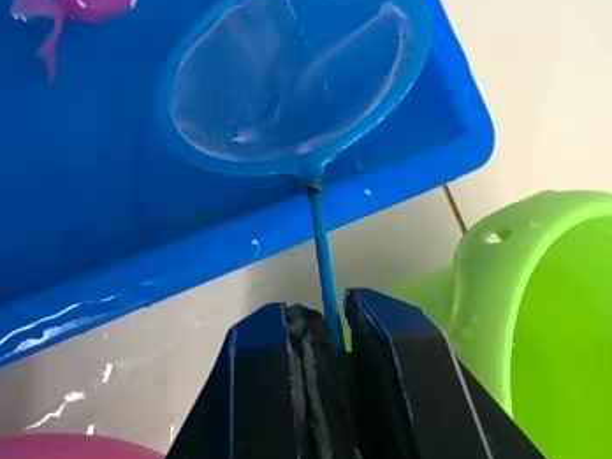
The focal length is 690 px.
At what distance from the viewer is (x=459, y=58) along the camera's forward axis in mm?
225

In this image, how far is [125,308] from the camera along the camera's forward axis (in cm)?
16.7

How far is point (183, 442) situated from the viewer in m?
0.064

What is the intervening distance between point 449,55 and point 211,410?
18.0 cm

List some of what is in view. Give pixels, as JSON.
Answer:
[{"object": "small round net", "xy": [294, 71]}]

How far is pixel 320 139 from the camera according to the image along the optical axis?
0.162 meters

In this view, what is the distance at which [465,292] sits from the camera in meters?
0.178

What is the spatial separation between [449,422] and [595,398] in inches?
7.69

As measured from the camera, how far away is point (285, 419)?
64 mm

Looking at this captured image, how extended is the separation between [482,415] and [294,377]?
0.063 ft

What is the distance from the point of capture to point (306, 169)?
0.526ft

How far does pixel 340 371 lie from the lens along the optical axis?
0.247 ft

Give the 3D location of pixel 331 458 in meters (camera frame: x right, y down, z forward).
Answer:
(0.002, 0.021, 0.063)

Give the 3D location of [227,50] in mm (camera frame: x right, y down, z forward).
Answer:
(-22, -50, 198)

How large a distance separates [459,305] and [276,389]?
11.6cm
